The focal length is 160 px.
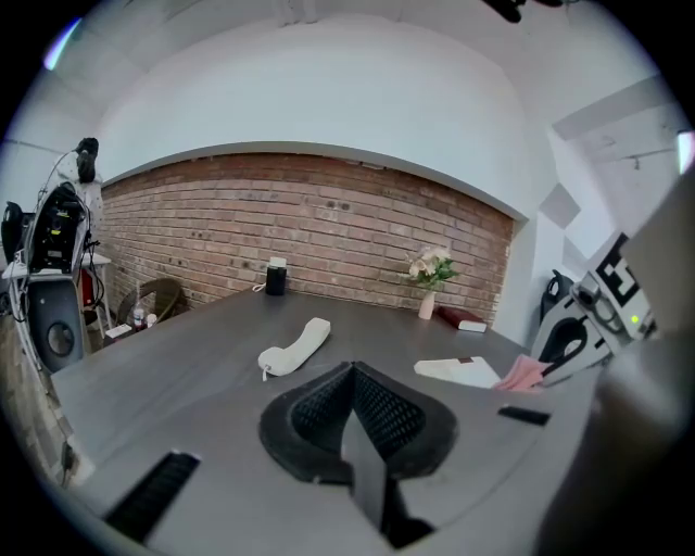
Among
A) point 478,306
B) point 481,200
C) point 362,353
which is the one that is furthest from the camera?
point 478,306

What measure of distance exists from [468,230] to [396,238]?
0.438 m

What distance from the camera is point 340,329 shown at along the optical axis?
0.466 meters

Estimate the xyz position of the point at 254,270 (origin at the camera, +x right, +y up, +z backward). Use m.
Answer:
(-0.489, 0.043, -0.759)

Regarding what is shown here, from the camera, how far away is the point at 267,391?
199mm

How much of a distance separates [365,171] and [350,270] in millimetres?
505

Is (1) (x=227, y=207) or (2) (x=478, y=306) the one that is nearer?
(1) (x=227, y=207)

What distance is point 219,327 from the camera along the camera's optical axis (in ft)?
1.057

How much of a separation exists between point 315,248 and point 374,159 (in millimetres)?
492

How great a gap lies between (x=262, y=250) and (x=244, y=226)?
16.3cm

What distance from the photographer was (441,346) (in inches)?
17.24

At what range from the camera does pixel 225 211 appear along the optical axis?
2.329ft

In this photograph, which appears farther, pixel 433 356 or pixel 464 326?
pixel 464 326

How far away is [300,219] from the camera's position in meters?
0.739

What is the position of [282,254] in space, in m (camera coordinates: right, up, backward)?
(-0.332, 0.121, -0.756)

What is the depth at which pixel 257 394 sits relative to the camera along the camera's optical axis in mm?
188

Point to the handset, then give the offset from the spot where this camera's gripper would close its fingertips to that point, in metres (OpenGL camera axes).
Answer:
(295, 349), offset (-0.114, -0.082, -0.183)

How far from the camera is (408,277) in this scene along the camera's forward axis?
0.652 metres
